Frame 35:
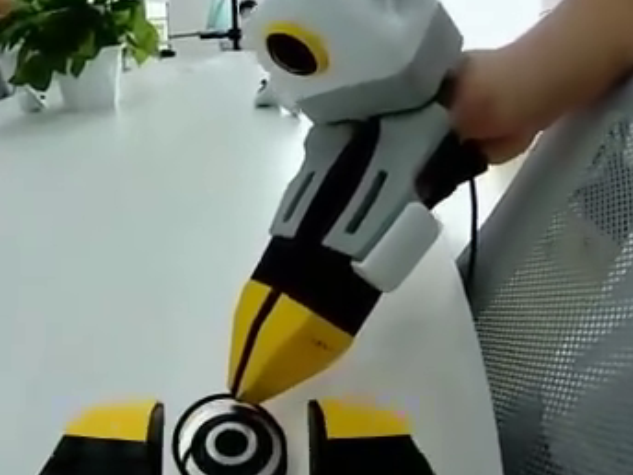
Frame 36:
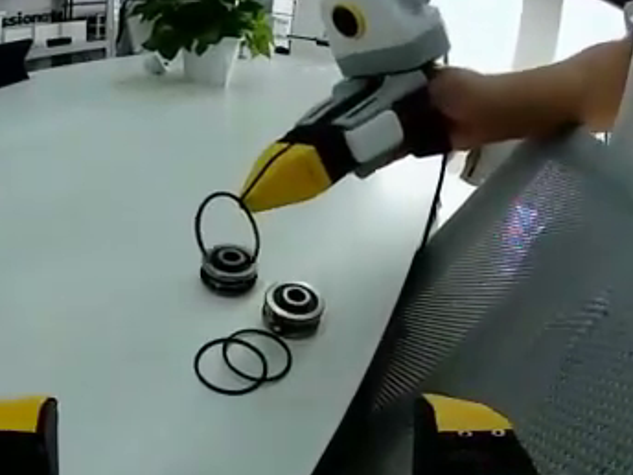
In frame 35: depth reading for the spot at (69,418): 14.4 cm.
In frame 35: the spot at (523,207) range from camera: 24.9 cm.
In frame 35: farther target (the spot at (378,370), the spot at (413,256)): The spot at (378,370).
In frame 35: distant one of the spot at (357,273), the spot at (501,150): The spot at (501,150).
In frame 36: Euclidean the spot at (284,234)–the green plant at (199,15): 69.4 cm.
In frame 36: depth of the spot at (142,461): 15.8 cm.
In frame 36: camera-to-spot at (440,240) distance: 38.2 cm.
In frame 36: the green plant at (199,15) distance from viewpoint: 77.1 cm.
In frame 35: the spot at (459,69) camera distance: 15.3 cm.
